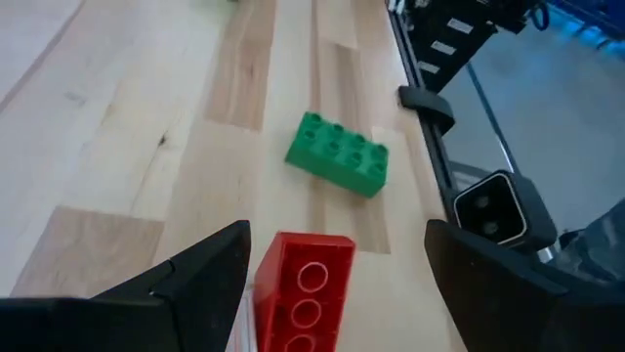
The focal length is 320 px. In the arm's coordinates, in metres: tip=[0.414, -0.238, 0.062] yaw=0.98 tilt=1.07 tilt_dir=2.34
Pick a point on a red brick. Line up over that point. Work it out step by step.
Red brick: pixel (304, 292)
Where the gripper would land: (319, 260)
Offset right in the image ≈ -0.002 m
Offset up in the image ≈ -0.009 m
Image right, in the arm's axes = (cos(yaw), sin(yaw)) = (cos(0.98), sin(0.98)) = (0.557, 0.830)
Image up, in the arm's axes = (-sin(yaw), cos(yaw)) = (-0.830, 0.557)
Move = offset right · image right + offset up · image up = -0.002 · (0.557, 0.830) + (-0.009) · (-0.830, 0.557) = (0.006, -0.007) m
Goal = tip + move = (0.414, -0.238) + (0.006, -0.007) = (0.420, -0.245) m
Distance to move = √(0.006² + (-0.007)²) = 0.009 m
Already lined up (within 0.02 m)? 0.009 < 0.02, so yes
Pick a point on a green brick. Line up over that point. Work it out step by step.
Green brick: pixel (336, 163)
Where the gripper would land: (319, 260)
Offset right in the image ≈ 0.021 m
Offset up in the image ≈ 0.079 m
Image right, in the arm's axes = (cos(yaw), sin(yaw)) = (cos(0.98), sin(0.98)) = (0.557, 0.830)
Image up, in the arm's axes = (-sin(yaw), cos(yaw)) = (-0.830, 0.557)
Move = offset right · image right + offset up · image up = 0.021 · (0.557, 0.830) + 0.079 · (-0.830, 0.557) = (-0.054, 0.061) m
Goal = tip + move = (0.414, -0.238) + (-0.054, 0.061) = (0.360, -0.177) m
Distance to move = √((-0.054)² + 0.061²) = 0.081 m
Already lined up (within 0.02 m)? 0.081 ≥ 0.02, so no
